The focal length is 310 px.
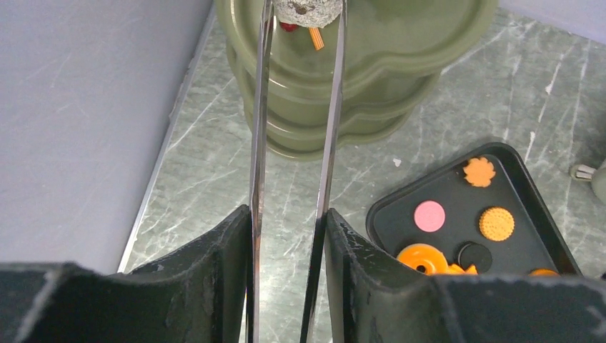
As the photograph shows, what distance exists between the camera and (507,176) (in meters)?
0.450

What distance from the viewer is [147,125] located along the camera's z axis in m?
0.426

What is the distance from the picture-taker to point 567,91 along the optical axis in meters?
0.453

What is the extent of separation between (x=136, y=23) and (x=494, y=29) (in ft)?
1.589

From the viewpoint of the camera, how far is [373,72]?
199mm

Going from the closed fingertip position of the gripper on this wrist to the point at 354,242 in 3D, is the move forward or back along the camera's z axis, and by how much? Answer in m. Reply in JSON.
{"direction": "back", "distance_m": 0.053}

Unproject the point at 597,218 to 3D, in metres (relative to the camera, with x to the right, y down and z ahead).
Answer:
(0.436, 0.066, 0.451)

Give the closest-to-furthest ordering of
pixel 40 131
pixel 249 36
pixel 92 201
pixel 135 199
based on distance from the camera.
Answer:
1. pixel 249 36
2. pixel 40 131
3. pixel 92 201
4. pixel 135 199

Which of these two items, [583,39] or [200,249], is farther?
[583,39]

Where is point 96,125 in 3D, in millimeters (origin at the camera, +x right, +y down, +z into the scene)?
(-219, -51, 327)

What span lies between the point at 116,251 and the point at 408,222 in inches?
16.82

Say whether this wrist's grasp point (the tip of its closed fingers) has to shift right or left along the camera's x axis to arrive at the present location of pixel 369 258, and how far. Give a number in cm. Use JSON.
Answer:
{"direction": "right", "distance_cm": 2.4}

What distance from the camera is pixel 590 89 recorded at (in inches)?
17.84

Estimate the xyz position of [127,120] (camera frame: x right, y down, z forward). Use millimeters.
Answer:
(-215, -65, 377)

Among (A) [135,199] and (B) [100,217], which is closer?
(B) [100,217]

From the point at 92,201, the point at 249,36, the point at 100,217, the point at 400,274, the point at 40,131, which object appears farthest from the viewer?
the point at 100,217

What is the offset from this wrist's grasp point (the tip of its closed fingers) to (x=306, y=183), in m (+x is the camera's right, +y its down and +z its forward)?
(0.013, -0.003, 0.300)

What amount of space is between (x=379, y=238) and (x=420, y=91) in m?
0.223

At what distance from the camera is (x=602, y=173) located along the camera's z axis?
1.243ft

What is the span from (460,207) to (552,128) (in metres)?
0.182

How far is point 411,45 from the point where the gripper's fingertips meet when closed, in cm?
13.7

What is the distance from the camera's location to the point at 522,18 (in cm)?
45.3

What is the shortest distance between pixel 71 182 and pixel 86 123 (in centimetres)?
6.5

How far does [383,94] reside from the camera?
314mm

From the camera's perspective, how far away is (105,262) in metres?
0.437

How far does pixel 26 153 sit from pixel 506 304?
341mm

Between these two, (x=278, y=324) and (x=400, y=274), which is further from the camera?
(x=278, y=324)
